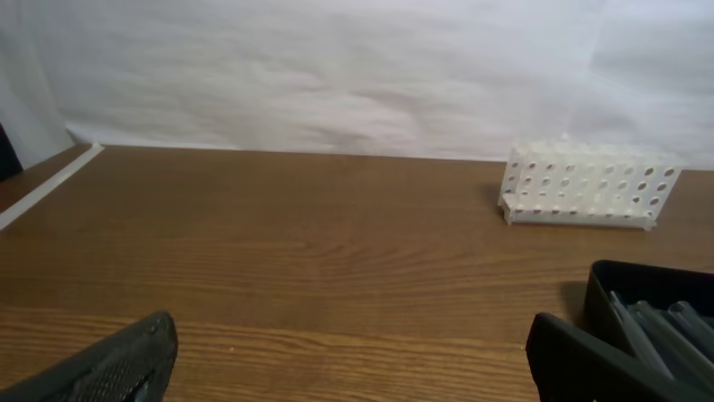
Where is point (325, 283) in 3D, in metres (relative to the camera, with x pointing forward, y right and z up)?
(0.361, -0.025, -0.081)

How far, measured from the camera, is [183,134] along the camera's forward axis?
25.64 inches

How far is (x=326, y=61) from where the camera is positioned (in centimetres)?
56.5

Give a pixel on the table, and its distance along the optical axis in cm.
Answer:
[588, 248], 41.5 cm

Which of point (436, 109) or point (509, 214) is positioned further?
point (436, 109)

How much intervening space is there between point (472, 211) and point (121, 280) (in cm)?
41.7

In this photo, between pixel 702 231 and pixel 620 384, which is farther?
pixel 702 231

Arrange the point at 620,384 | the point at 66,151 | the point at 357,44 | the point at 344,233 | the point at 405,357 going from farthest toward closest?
the point at 66,151
the point at 357,44
the point at 344,233
the point at 405,357
the point at 620,384

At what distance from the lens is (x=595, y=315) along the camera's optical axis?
300 mm

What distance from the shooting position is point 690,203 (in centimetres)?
50.1

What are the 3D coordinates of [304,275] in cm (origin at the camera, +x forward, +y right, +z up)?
(37.1, -4.8, -7.5)

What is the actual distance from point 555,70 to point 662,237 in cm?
27.4

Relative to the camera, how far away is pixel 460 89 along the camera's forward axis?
22.43 inches

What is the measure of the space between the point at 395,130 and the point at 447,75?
0.119 m

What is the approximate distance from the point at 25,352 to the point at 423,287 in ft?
1.132

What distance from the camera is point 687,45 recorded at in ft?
1.685

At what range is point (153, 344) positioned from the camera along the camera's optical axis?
0.286 ft

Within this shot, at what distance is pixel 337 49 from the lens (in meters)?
0.555
